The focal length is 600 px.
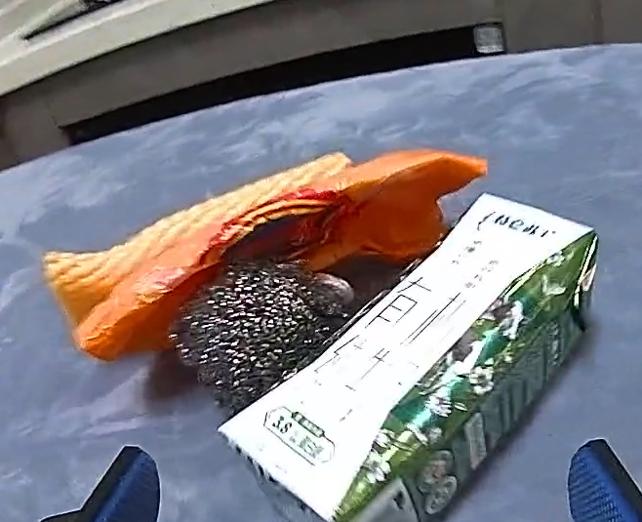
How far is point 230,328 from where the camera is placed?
0.189 metres

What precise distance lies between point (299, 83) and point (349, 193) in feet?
1.855

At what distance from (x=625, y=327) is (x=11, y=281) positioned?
1.109 ft

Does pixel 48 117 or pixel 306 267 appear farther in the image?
pixel 48 117

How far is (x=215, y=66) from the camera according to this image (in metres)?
0.717

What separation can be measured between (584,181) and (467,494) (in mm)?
177

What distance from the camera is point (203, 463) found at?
0.665ft

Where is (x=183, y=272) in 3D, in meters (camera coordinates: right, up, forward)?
(-0.044, -0.003, 0.192)

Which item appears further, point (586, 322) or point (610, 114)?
point (610, 114)

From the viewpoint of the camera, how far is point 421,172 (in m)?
0.203

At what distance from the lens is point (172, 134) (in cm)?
45.5

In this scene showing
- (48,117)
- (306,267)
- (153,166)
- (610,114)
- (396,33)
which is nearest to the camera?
(306,267)

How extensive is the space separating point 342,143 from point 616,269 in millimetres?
191

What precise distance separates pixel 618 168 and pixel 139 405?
0.832 feet

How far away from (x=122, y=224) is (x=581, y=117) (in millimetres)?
283

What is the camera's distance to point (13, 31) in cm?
97.2

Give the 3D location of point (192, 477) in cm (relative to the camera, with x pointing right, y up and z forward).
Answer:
(-4.6, -7.5, 19.9)

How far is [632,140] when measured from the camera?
298 mm

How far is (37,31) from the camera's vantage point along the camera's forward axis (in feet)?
2.573

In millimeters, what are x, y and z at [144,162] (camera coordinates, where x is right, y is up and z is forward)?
(-128, 72, 424)

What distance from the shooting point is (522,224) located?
0.609 ft

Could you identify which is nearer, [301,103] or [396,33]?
[301,103]

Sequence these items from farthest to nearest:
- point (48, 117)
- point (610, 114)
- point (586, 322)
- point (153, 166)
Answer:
point (48, 117) > point (153, 166) > point (610, 114) > point (586, 322)
